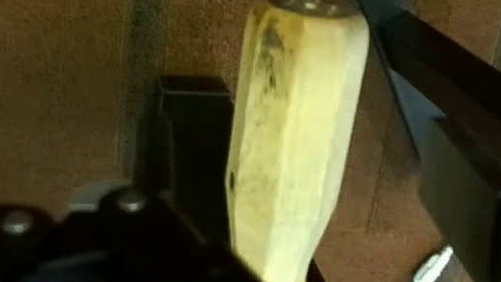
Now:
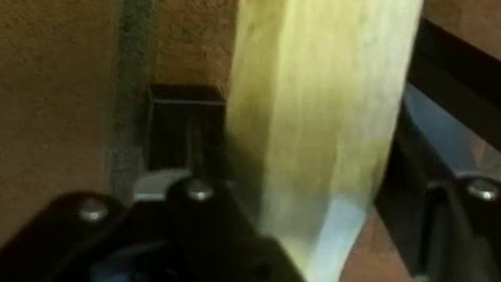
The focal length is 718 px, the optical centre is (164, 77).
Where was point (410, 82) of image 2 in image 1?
[400, 73]
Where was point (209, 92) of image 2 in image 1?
[215, 83]
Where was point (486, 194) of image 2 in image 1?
on the gripper
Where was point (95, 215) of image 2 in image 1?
on the gripper
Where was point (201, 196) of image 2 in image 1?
on the gripper
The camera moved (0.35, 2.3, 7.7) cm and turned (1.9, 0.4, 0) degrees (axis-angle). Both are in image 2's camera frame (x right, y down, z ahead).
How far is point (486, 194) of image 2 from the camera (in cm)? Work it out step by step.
Same point in image 1: it moves with the camera, so can't triangulate
Depth ≈ 12.5 cm
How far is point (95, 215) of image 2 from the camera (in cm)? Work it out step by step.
Same point in image 1: it moves with the camera, so can't triangulate
Depth ≈ 11.6 cm
